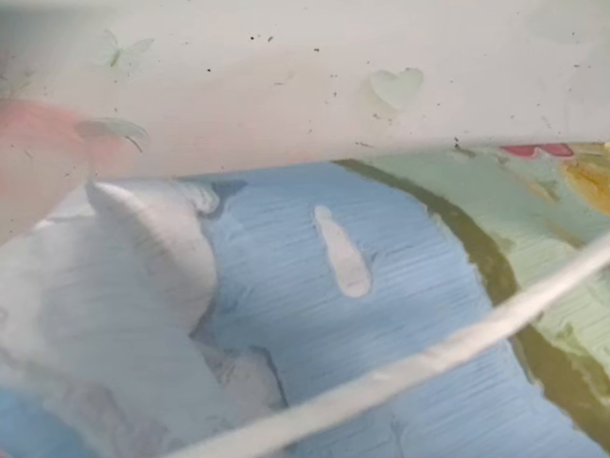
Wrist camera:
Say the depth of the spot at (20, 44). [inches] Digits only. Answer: 19.8
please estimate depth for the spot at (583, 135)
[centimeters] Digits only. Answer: 39.5
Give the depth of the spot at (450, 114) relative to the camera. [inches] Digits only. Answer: 16.4
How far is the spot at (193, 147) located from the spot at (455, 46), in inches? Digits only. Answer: 7.2
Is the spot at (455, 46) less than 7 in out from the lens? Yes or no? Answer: no
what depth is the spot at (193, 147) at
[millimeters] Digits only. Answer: 429
